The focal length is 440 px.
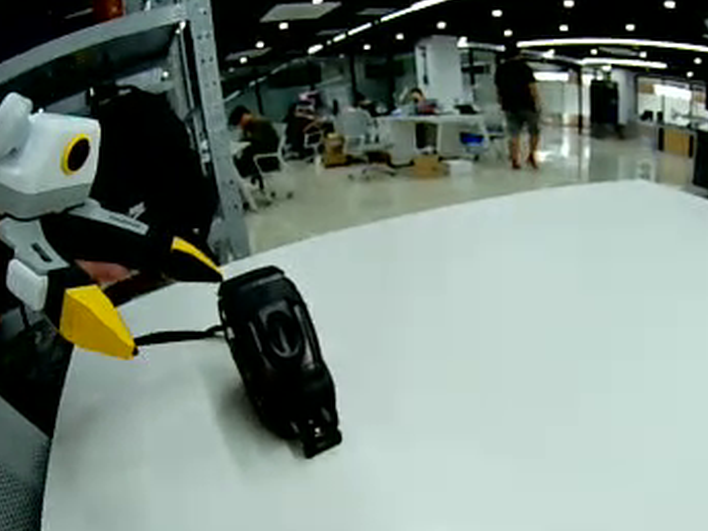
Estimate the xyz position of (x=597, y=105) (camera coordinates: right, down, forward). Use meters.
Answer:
(3.169, -2.329, 4.974)

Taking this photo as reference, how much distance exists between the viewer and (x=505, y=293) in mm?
378

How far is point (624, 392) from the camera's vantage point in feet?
0.733

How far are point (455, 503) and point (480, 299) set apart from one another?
0.724 ft

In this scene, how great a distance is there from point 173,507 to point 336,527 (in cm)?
9.8

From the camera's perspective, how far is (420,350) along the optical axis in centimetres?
31.4

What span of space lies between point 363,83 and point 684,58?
4.380 meters

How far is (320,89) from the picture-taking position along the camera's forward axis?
568.4 cm

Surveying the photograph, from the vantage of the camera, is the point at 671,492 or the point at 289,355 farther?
the point at 289,355

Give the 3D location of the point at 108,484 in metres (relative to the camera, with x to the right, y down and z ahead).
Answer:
(-0.163, 0.131, 0.223)

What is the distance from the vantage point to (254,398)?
0.876 feet

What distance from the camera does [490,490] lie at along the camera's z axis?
181mm

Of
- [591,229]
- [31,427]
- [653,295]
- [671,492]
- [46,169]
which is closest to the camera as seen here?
[671,492]

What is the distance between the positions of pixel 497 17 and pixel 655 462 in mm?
6467

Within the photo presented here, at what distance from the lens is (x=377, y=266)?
1.586 feet

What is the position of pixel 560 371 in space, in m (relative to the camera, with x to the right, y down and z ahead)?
(0.136, 0.066, 0.257)

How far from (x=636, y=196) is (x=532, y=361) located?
592mm

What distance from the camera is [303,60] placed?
5.682 metres

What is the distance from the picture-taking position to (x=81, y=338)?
0.594 feet

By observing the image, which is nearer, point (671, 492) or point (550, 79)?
point (671, 492)

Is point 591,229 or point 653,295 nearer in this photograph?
point 653,295

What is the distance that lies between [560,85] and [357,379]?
19.984 feet

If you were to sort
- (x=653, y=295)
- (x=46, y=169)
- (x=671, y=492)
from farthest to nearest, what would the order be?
(x=653, y=295) > (x=46, y=169) > (x=671, y=492)
